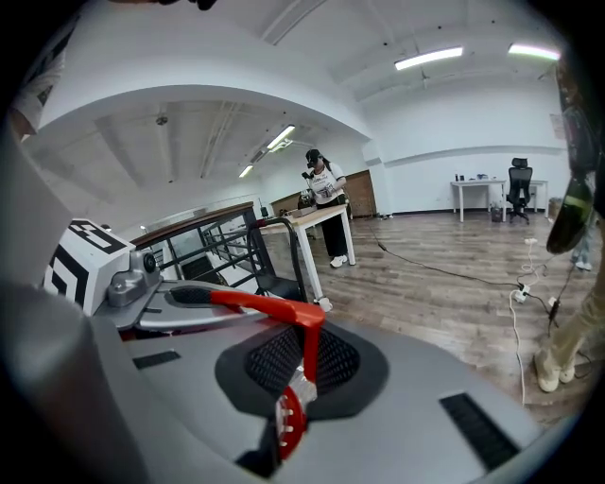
Can you estimate how far the surface at [308, 232] is from the surface at [354, 146]? In m, please. Number only.
=> 2.86
depth from camera for the surface at [327, 164]
In m, please. Number only.
=> 1.68
I'd like to know the distance between the surface at [351, 262] and the surface at [215, 133]. In m, please. Number only.
=> 4.50
How far does the camera sit from the surface at [386, 165]? In m, please. Number only.
=> 3.24
For this image, determine the depth of the surface at [354, 146]. In m, please. Number only.
=> 3.55
